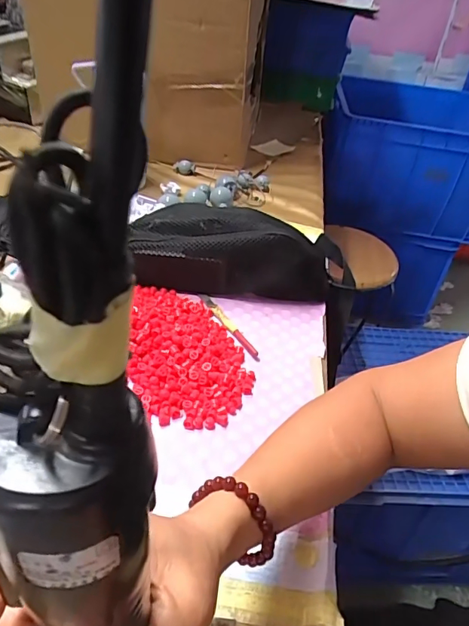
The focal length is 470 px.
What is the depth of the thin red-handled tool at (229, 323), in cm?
54.7
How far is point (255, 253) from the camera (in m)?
0.558
